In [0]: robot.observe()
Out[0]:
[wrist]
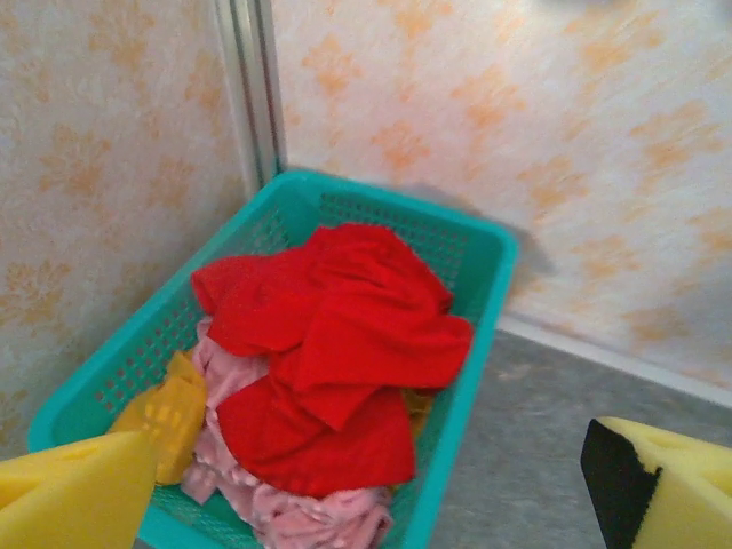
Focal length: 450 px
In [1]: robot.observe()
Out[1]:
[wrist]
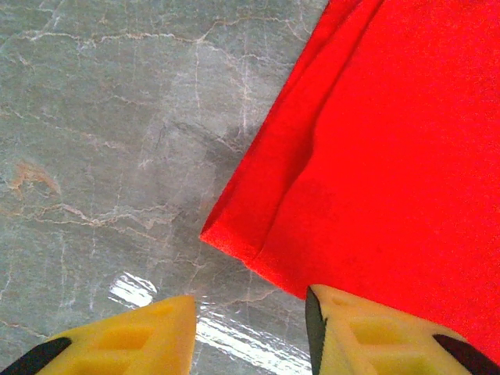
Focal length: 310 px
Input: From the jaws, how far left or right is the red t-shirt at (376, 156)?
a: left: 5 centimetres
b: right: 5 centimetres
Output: b
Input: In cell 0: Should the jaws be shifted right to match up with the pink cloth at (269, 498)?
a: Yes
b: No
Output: b
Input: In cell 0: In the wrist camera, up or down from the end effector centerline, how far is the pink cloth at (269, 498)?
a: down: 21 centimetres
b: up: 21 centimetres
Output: a
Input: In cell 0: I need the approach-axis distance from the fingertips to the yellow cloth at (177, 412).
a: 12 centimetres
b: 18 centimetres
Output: b
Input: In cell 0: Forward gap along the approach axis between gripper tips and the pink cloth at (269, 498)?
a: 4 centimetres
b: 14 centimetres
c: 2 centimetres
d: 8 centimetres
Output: b
